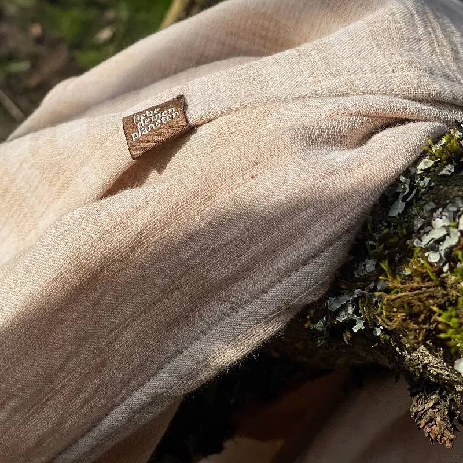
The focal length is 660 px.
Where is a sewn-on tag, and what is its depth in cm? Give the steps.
Location: (154, 125)
Edges: (127, 142), (184, 108)
Apparent size = sqrt((184 - 127)^2 + (142 - 108)^2) = 66 px
Real size: about 2.5 cm
Depth = focal length * real size / apparent size = 660 * 2.5 / 66 = 25.0 cm
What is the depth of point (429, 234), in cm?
20.4
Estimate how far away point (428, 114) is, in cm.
22.9
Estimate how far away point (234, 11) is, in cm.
29.4
